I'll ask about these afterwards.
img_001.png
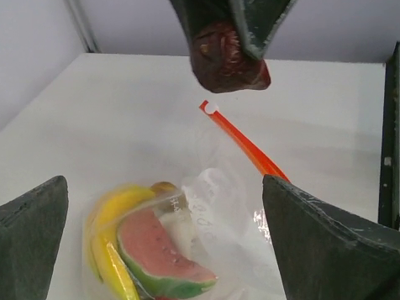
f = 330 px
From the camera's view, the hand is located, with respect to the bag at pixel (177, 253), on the left.
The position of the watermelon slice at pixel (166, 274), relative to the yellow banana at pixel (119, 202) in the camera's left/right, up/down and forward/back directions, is 5.8 cm right, 6.0 cm down and 7.5 cm back.
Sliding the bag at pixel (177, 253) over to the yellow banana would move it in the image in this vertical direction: up.
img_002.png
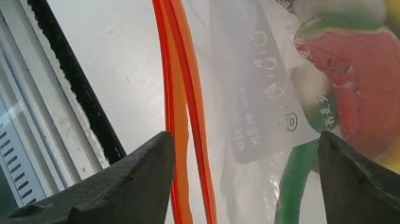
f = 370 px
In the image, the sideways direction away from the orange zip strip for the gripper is right.
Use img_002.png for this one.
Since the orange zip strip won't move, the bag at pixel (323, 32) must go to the left in the image to meet it.
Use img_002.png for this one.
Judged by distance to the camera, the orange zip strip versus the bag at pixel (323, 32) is closer.
